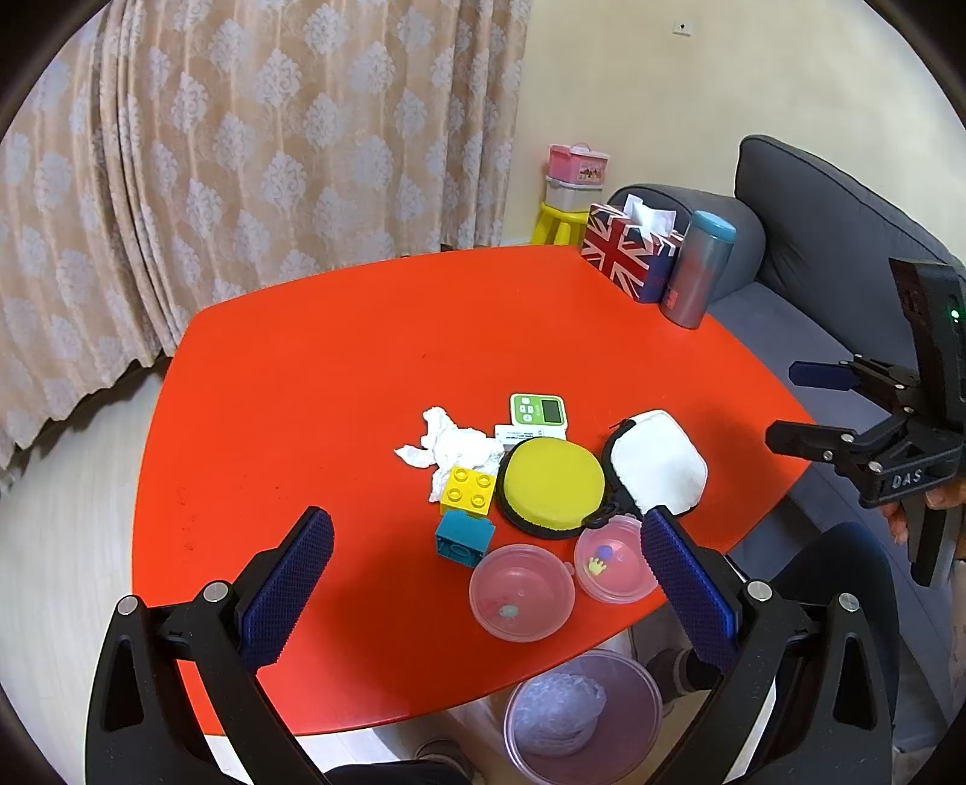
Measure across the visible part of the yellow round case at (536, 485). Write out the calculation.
True size ~ 7.7 cm
Edge pixels: (497, 477), (606, 501)
Apparent size = sqrt((606 - 497)**2 + (501 - 477)**2) = 112 px
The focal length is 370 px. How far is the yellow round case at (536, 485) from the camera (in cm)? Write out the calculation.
Distance from the camera = focal length * true size / apparent size = 370 * 7.7 / 112 = 25.4 cm
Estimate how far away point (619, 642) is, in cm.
58.4
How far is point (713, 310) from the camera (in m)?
0.603
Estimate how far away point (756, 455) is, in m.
0.306
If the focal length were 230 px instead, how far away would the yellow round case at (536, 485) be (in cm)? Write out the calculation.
Distance from the camera = focal length * true size / apparent size = 230 * 7.7 / 112 = 15.8 cm
